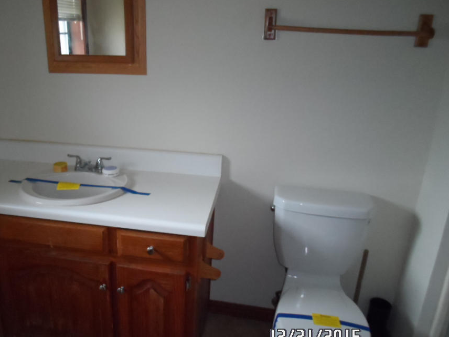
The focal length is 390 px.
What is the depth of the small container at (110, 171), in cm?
186.5
